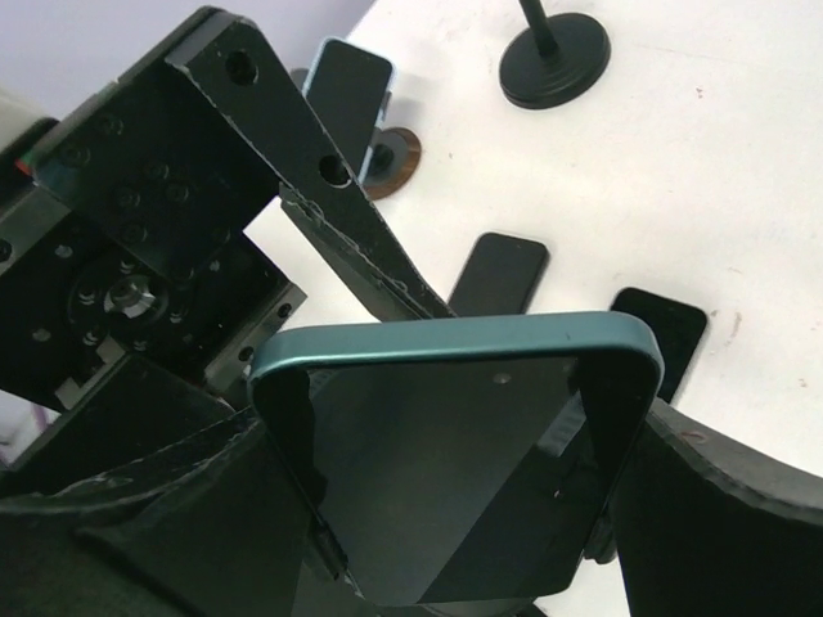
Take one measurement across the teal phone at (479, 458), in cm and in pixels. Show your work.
Actual span ≈ 6.7 cm
Edge pixels: (291, 470), (629, 449)
Span in pixels = sqrt((629 - 291)^2 + (470 - 449)^2) = 339 px
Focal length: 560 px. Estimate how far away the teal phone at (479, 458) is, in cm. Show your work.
Depth = focal length * actual span / span in pixels = 560 * 6.7 / 339 = 11.1 cm
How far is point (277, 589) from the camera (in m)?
0.11
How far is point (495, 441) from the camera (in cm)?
10.6
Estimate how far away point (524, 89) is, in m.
0.55
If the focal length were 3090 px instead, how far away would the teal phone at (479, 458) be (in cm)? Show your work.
Depth = focal length * actual span / span in pixels = 3090 * 6.7 / 339 = 61.1 cm
